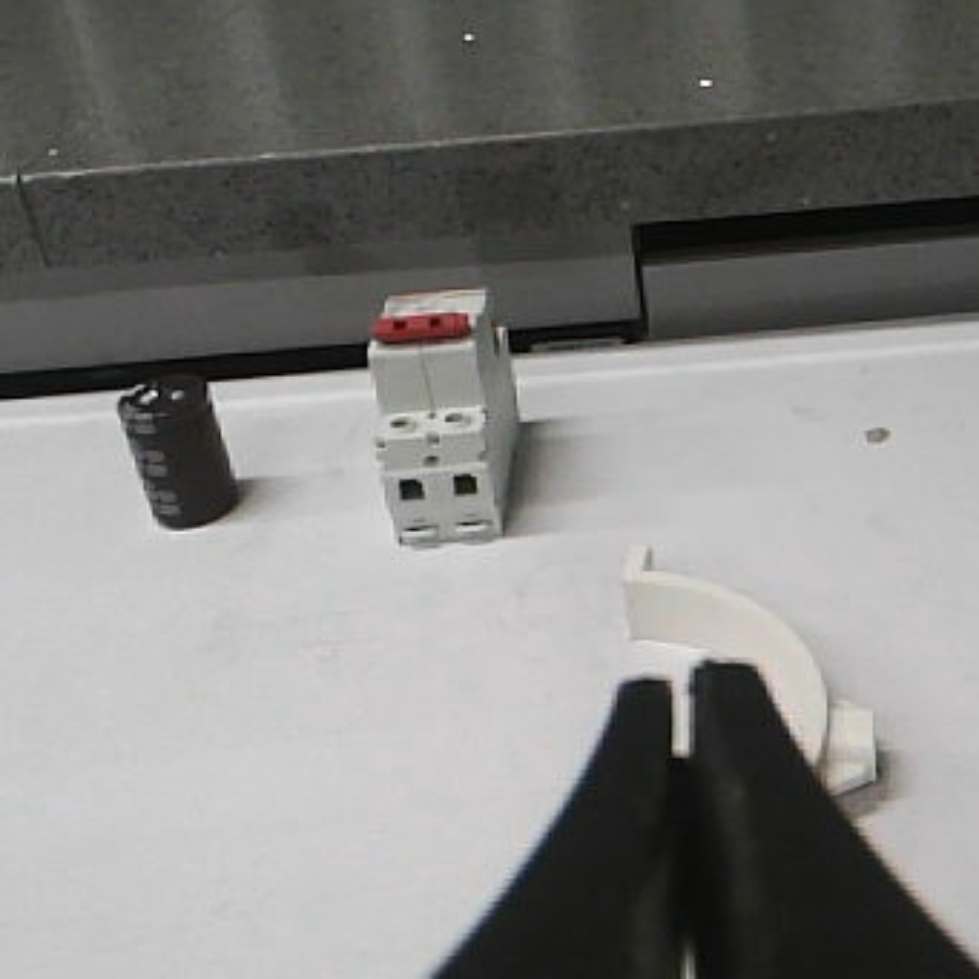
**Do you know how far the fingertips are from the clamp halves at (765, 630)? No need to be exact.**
approx 27 centimeters

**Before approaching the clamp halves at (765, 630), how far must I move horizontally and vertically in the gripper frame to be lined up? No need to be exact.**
2 centimeters to the right, then 12 centimeters down

